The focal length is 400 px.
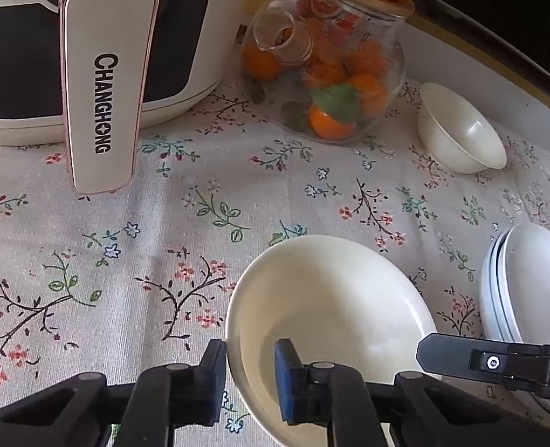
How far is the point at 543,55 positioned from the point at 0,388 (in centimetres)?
63.3

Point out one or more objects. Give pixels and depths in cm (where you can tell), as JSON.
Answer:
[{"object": "small white bowl", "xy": [460, 135]}, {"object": "floral tablecloth", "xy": [10, 256], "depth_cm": 18.3}, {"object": "cream bowl", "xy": [334, 320], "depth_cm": 20.3}, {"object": "white Changhong air fryer", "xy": [80, 13], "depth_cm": 11.3}]

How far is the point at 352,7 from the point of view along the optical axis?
246 mm

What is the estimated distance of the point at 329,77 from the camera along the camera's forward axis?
0.946 feet

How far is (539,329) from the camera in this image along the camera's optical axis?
285mm

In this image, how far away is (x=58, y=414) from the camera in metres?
0.071

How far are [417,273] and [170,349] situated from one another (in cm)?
18.2

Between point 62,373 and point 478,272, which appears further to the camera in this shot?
point 478,272

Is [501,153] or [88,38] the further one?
[501,153]

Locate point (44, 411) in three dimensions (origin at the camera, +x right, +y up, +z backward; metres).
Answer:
(-0.050, -0.040, -0.070)

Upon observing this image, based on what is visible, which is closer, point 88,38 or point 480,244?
point 88,38

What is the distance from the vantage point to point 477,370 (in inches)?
5.72

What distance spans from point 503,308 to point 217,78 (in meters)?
0.261

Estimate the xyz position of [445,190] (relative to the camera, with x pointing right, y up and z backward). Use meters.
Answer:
(0.162, 0.033, -0.356)

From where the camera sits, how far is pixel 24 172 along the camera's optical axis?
0.212 m

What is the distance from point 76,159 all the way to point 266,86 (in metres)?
0.203

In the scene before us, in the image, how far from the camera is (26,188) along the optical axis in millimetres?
206

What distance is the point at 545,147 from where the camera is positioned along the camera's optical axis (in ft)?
1.960
